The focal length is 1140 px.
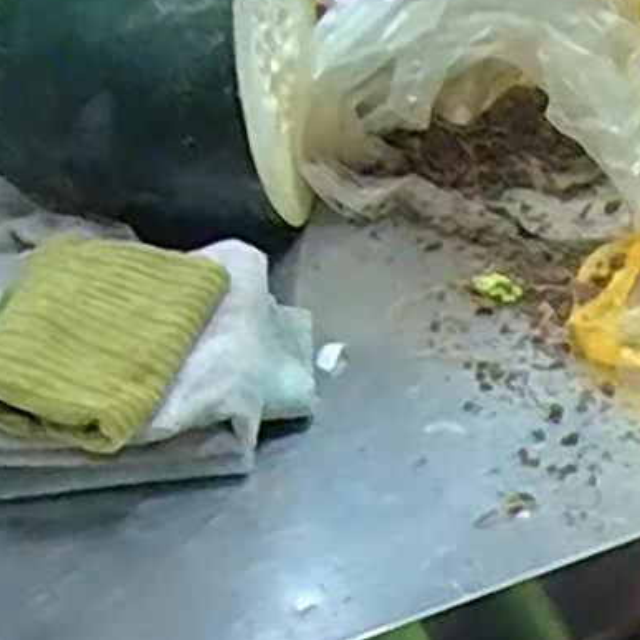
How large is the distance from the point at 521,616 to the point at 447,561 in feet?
0.126

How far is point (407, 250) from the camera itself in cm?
65.3

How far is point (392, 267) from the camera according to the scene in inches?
25.16

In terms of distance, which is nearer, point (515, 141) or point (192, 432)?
point (192, 432)

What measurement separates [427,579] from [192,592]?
93 mm

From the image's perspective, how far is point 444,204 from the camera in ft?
2.237

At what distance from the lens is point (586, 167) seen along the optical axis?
2.294ft

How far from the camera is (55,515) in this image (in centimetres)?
50.9

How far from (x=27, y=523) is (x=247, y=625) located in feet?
0.445

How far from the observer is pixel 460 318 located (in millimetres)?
593

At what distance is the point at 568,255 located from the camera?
635 mm

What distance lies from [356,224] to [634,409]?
220 millimetres

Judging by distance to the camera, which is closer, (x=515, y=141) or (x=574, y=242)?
(x=574, y=242)

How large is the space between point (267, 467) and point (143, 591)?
0.080 meters

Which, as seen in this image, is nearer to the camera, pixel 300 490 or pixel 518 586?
pixel 518 586

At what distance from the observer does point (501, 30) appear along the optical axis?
1.973 ft

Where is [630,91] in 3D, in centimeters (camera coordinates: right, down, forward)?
(17.1, -12.6, 62.3)

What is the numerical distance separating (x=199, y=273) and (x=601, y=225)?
9.75 inches

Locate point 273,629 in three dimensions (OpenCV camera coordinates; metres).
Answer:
(-0.018, 0.118, 0.429)

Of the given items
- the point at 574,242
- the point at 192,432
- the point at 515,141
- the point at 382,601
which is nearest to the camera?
the point at 382,601

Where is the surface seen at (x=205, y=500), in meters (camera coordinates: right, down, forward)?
(-0.049, 0.077, 0.489)

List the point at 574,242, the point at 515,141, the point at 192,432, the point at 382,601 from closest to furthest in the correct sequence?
the point at 382,601 → the point at 192,432 → the point at 574,242 → the point at 515,141

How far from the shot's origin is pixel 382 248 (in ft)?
2.154
